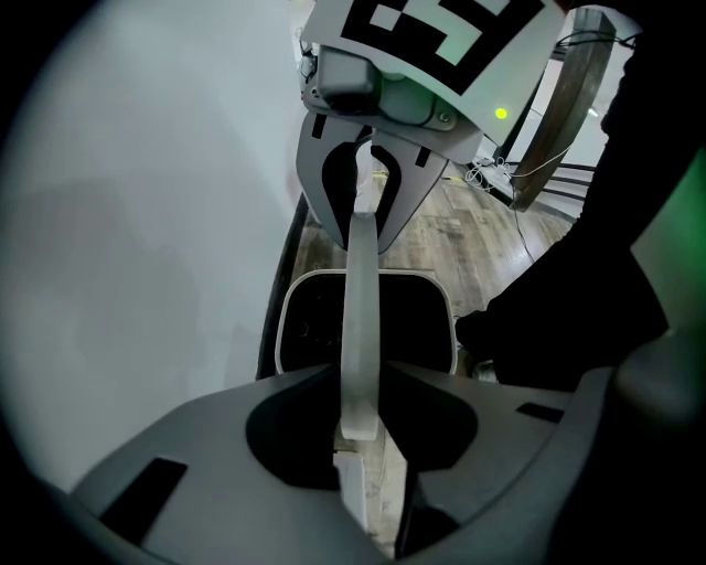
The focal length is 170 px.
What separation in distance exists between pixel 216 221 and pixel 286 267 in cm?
34.0

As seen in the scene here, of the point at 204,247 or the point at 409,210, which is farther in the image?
the point at 204,247

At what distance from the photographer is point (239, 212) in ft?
1.062

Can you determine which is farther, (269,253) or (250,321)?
(269,253)

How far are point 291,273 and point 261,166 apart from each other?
38.5 cm

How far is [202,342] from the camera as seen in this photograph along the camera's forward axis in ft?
0.757

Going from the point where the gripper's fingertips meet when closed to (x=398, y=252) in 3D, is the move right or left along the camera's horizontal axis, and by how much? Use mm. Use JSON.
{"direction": "right", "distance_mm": 182}

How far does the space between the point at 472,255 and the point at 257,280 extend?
853 mm

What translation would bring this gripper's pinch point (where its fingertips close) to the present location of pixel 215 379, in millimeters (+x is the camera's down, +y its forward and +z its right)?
(139, 138, -284)

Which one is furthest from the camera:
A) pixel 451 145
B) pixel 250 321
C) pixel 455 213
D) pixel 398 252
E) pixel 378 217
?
pixel 455 213

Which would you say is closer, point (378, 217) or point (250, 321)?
point (378, 217)

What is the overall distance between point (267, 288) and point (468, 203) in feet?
3.629

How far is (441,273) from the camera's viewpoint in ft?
2.087

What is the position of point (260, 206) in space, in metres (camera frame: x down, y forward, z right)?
(-0.210, 0.403, -0.257)

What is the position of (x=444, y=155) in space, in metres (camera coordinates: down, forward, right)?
(-0.076, 0.078, 0.054)

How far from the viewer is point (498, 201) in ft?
2.709

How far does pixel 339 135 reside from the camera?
0.084 metres

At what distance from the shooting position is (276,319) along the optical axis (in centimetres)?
50.5

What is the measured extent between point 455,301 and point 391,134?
0.642 meters

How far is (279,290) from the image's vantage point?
1.764 feet

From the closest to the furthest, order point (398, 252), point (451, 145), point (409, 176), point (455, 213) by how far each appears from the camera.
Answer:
point (451, 145)
point (409, 176)
point (398, 252)
point (455, 213)

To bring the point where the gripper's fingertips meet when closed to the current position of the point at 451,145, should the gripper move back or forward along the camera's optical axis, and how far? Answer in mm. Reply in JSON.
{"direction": "back", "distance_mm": 38}

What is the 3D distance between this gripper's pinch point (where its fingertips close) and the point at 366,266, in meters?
0.065

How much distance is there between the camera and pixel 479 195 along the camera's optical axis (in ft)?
2.781

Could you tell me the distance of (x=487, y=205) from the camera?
808 mm

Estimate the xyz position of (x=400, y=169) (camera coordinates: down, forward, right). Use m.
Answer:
(-0.074, 0.095, 0.031)
